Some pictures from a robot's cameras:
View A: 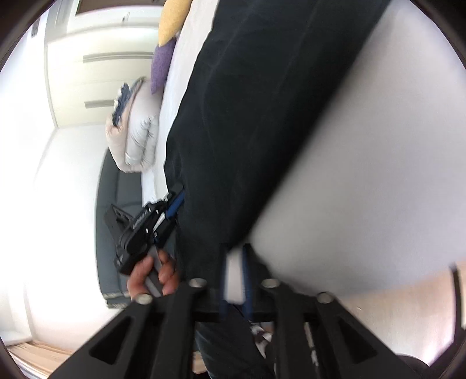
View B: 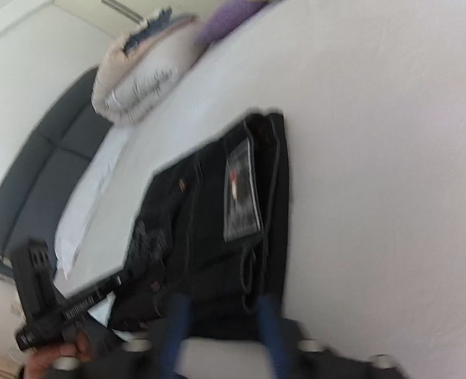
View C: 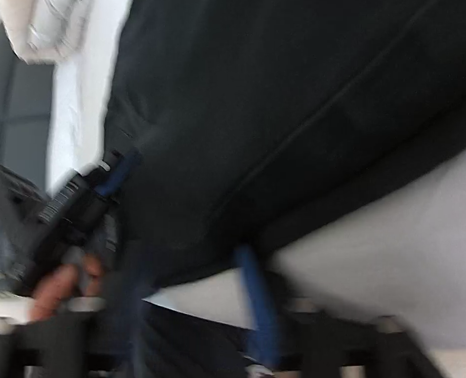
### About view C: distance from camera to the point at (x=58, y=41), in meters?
1.097 meters.

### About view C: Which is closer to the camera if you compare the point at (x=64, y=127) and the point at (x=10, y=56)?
The point at (x=64, y=127).

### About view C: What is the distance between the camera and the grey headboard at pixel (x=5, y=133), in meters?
1.360 meters.

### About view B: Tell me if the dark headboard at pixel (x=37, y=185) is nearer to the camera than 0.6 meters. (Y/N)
N.

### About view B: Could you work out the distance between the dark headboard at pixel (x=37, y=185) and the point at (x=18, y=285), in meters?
1.558 meters.

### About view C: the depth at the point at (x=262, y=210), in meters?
0.117 meters.

